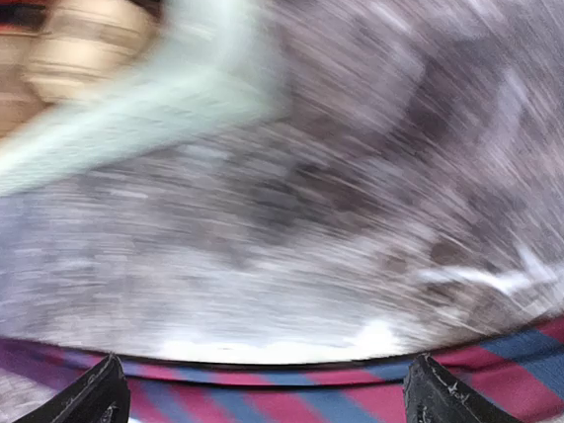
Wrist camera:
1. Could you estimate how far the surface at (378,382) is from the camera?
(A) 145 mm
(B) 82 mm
(A) 145 mm
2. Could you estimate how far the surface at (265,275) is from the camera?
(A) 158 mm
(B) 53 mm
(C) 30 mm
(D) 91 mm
(A) 158 mm
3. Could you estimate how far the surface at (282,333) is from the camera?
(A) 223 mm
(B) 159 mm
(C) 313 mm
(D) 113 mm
(B) 159 mm
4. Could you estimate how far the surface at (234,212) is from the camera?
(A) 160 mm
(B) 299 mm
(A) 160 mm
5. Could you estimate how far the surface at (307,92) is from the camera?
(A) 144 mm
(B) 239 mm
(A) 144 mm
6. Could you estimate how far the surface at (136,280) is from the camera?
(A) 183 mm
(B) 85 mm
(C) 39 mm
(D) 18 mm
(A) 183 mm
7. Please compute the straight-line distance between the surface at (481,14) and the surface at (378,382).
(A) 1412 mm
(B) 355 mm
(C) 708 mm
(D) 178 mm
(D) 178 mm
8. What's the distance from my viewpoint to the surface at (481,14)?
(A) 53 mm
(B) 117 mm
(B) 117 mm
